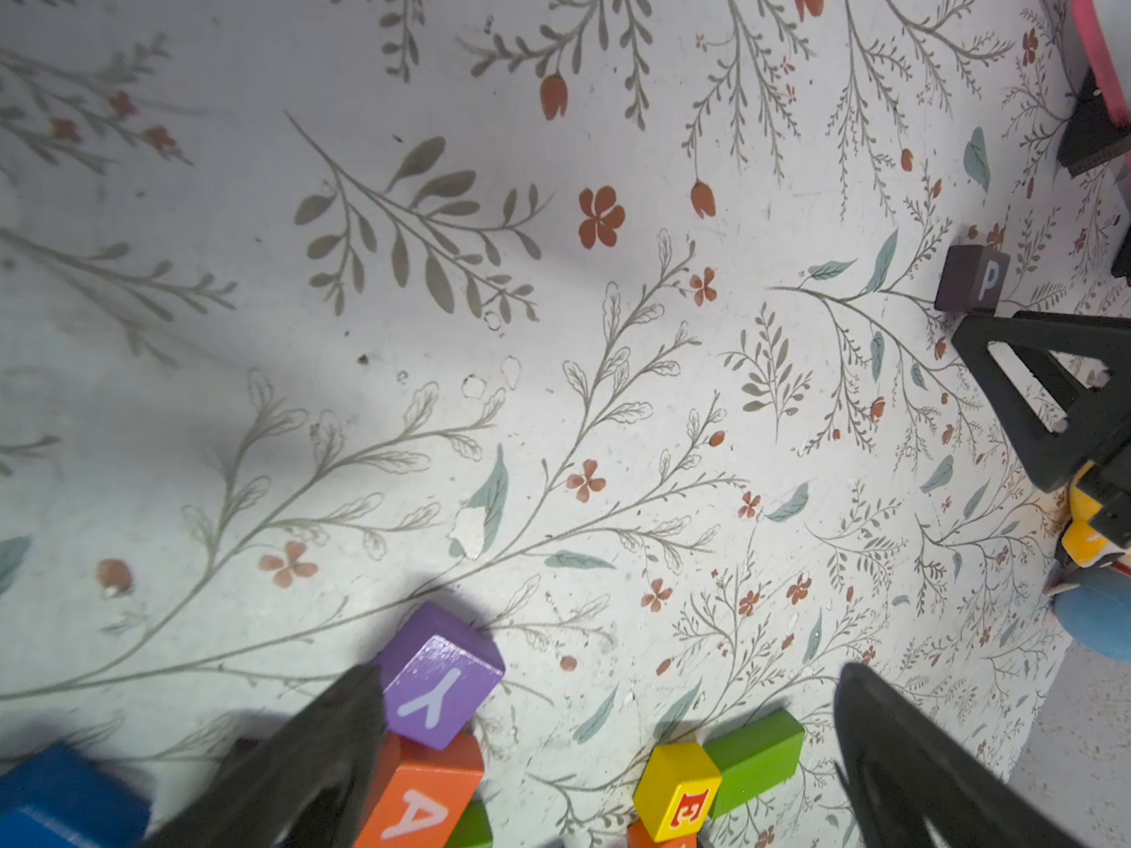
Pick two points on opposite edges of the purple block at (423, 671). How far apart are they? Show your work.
Physical size ≈ 3.3 cm
Edges: (388, 644), (475, 712)
Apparent size = √((475 - 388)² + (712 - 644)²) = 110 px
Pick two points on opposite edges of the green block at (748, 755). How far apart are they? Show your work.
Physical size ≈ 3.4 cm
Edges: (737, 730), (765, 791)
Apparent size = √((765 - 737)² + (791 - 730)²) = 67 px
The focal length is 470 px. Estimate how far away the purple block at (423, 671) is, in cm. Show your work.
Depth = focal length · physical size / apparent size = 470 · 3.3 / 110 = 14.1 cm
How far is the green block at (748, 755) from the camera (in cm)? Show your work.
Depth = focal length · physical size / apparent size = 470 · 3.4 / 67 = 23.9 cm
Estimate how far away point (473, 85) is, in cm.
11.9
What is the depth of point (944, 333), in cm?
24.8
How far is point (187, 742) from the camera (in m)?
0.124
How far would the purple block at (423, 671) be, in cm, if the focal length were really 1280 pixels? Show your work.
Depth = focal length · physical size / apparent size = 1280 · 3.3 / 110 = 38.4 cm
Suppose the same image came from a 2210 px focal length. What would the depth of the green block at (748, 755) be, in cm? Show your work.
Depth = focal length · physical size / apparent size = 2210 · 3.4 / 67 = 112.1 cm
